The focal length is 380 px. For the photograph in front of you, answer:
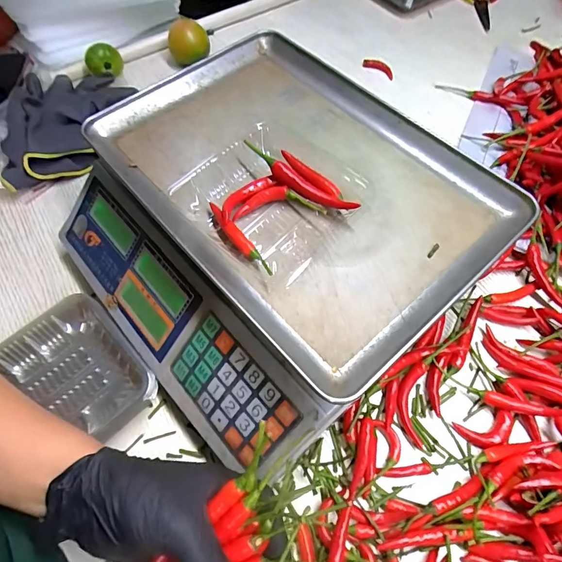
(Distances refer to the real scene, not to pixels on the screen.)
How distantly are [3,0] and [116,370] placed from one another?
1.975ft

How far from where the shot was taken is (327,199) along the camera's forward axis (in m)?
0.30

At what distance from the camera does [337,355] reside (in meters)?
0.26

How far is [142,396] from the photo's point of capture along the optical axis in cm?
32.4

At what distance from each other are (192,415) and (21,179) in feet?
1.30

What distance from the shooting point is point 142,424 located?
0.35 meters

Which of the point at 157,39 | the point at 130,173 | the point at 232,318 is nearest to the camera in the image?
the point at 232,318

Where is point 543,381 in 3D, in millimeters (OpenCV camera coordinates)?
(233, 89, 339)

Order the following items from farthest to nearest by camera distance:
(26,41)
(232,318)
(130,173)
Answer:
(26,41)
(130,173)
(232,318)

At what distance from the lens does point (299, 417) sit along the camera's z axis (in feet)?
0.89

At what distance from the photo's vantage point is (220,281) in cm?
28.1

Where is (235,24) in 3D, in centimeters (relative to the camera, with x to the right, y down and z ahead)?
(-7.1, -39.5, 59.0)

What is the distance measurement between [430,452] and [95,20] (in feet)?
2.32

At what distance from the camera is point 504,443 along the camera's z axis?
32.4 cm

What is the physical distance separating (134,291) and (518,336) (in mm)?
375

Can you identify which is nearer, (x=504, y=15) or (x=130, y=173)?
(x=130, y=173)

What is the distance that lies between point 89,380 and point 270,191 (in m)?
0.24

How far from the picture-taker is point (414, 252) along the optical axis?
0.29 metres

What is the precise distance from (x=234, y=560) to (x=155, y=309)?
200 mm

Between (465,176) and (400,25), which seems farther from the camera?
(400,25)

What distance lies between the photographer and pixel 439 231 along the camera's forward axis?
29.9 cm

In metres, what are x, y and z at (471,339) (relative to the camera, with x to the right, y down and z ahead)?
(0.181, 0.056, 0.365)

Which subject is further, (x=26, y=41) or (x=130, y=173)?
(x=26, y=41)
